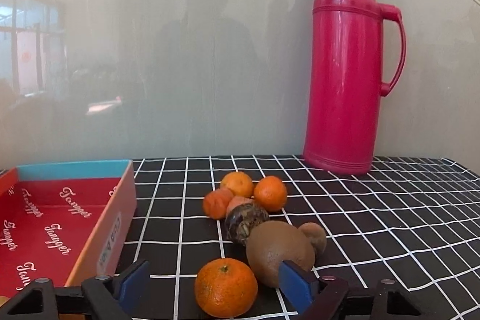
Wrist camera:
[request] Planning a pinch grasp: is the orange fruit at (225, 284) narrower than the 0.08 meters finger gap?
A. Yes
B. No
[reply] A
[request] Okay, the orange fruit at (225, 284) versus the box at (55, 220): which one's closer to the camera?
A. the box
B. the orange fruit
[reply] B
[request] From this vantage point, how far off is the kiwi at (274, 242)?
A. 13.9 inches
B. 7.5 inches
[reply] B
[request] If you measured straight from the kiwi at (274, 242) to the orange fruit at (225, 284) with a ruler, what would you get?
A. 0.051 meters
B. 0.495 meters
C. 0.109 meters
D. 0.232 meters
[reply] A
